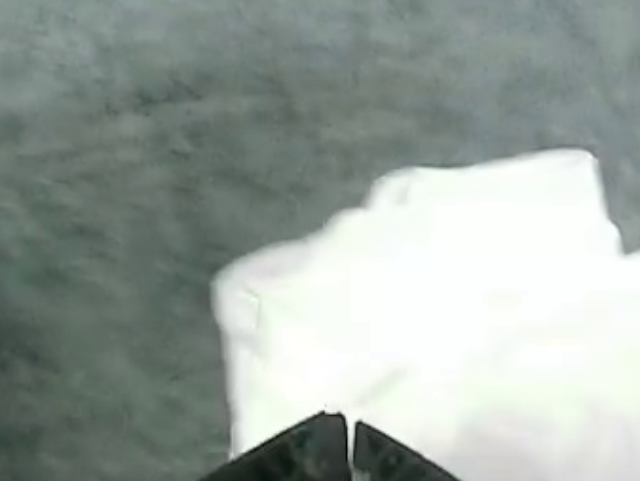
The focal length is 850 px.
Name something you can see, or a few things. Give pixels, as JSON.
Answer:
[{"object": "shirt", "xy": [557, 379]}]

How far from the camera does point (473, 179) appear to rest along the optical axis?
210mm

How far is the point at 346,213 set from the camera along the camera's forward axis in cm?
20.7

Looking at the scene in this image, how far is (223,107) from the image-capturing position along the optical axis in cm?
20.5

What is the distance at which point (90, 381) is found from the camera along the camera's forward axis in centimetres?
19.8

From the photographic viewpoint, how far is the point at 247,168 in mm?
205

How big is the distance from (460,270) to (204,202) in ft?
0.20

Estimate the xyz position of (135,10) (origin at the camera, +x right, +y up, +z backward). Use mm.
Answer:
(-41, 52, -204)

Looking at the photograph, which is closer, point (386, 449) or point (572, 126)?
point (386, 449)

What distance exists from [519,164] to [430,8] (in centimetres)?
4.4

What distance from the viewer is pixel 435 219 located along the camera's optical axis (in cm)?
20.7

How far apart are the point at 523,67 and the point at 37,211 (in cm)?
12.0

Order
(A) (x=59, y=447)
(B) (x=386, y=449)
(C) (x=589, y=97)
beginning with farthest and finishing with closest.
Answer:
(C) (x=589, y=97) > (A) (x=59, y=447) > (B) (x=386, y=449)

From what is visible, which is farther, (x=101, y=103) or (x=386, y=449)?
(x=101, y=103)

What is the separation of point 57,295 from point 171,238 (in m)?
0.03

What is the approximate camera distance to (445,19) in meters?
0.21

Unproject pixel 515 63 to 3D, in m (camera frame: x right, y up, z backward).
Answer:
(0.049, 0.044, -0.214)

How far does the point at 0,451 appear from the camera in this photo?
0.638ft
